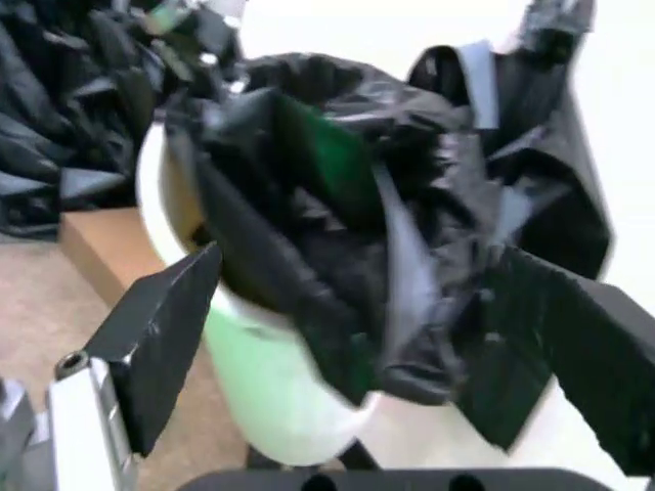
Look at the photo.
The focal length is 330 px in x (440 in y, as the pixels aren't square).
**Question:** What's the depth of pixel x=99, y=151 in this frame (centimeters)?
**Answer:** Depth: 69.6 cm.

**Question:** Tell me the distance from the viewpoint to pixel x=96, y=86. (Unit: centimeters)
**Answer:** About 68.0 cm.

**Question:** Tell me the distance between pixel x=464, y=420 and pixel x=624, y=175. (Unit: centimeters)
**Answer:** Best guess: 32.3 cm.

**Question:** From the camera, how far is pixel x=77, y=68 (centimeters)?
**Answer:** Looks like 66.4 cm.

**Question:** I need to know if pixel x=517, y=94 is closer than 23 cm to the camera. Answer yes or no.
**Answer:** No

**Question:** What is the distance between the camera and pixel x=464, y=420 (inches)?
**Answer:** Maybe 19.9 in.

